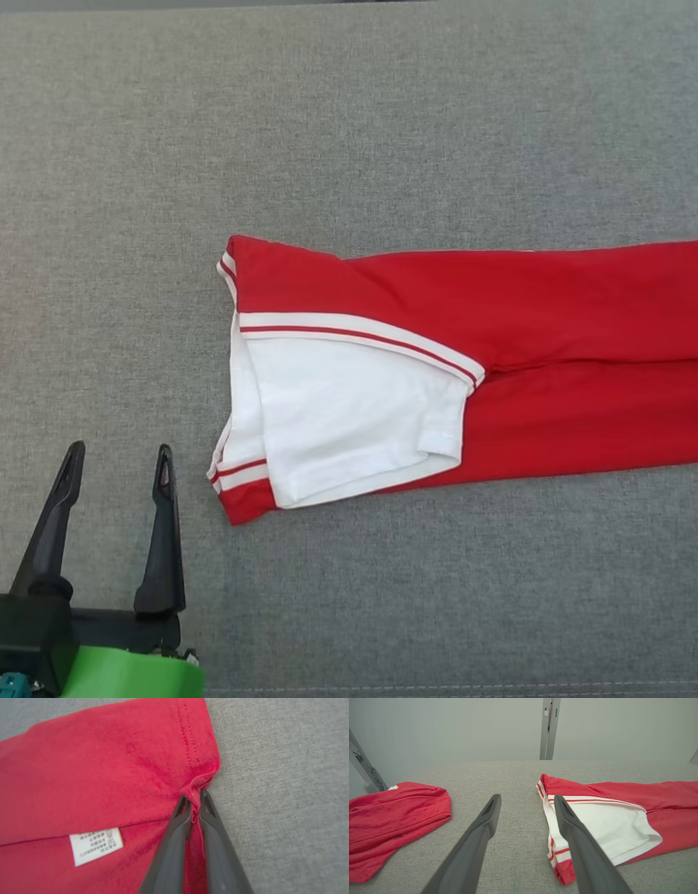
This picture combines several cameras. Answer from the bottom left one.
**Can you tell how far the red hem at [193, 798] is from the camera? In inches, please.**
3.4 in

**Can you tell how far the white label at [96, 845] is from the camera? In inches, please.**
3.5 in

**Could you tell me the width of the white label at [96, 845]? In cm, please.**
1.5 cm

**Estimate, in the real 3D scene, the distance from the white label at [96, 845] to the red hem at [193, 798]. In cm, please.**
6.4 cm

